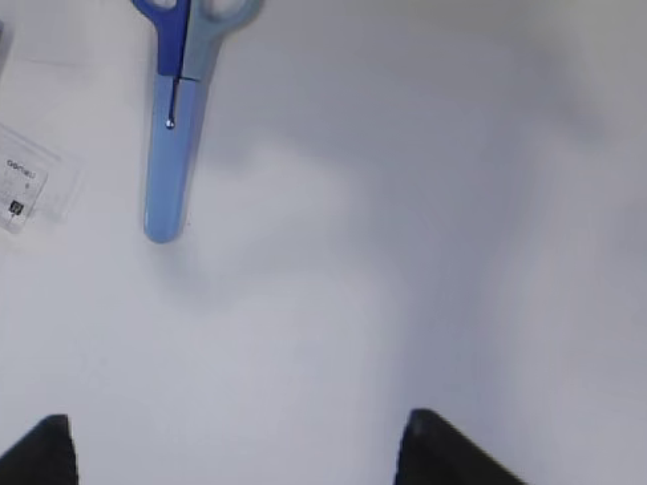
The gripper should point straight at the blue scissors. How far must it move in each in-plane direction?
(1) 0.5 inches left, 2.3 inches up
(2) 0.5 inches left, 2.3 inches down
1
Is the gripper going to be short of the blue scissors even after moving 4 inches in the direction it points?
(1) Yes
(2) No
1
